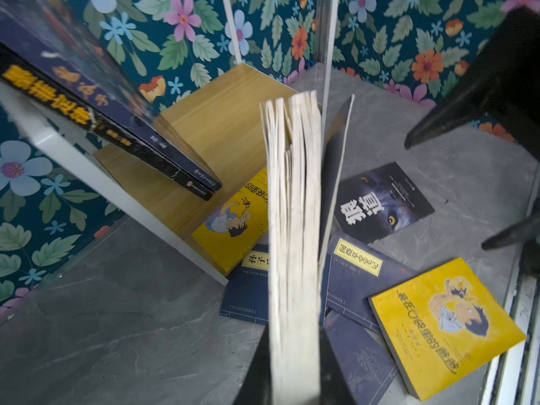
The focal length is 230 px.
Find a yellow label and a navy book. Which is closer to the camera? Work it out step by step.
Yellow label: at (346, 250), depth: about 43.8 cm
Navy book: at (369, 369), depth: about 36.2 cm
Compare the depths: 36.2 < 43.8
Answer: navy book
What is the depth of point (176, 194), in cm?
28.5
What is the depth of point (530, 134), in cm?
14.9
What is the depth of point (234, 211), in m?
0.458
